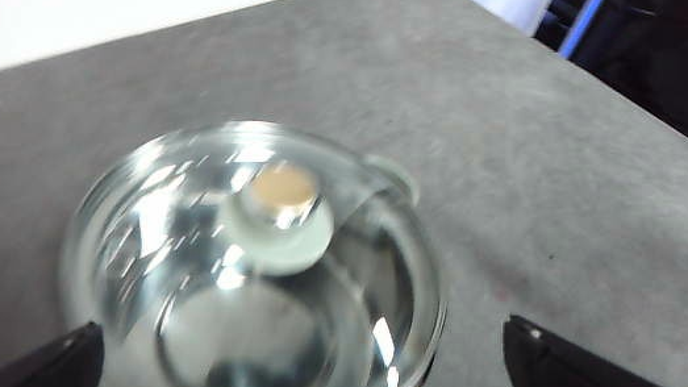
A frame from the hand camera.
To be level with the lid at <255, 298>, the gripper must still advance 34.2 cm.
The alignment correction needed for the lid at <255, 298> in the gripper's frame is 4.2 cm to the left and 17.3 cm down.
